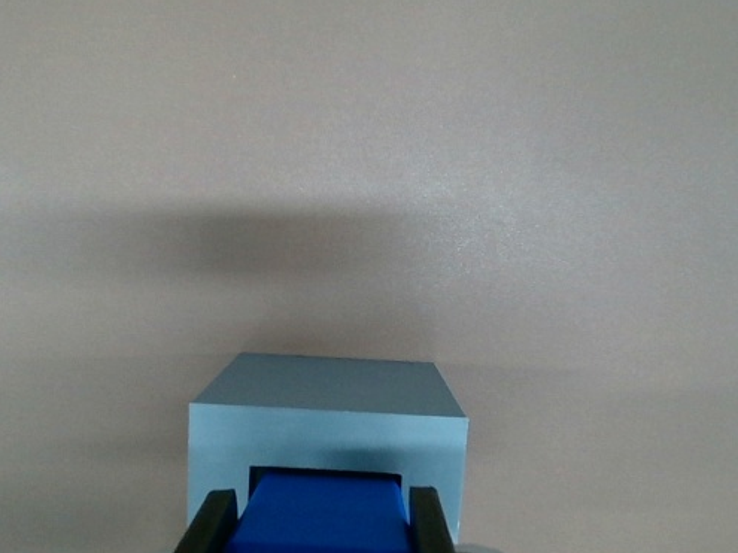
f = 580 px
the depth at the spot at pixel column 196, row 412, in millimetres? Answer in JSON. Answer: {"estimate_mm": 181}
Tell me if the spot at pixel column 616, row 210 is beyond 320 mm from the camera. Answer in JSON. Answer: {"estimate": false}
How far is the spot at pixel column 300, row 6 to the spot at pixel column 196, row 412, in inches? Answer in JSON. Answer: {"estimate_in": 6.8}
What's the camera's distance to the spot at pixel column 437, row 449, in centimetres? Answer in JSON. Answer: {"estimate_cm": 18.1}
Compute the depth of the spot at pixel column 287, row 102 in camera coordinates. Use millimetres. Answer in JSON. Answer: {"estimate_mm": 251}
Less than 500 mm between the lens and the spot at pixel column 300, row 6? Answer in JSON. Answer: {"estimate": true}
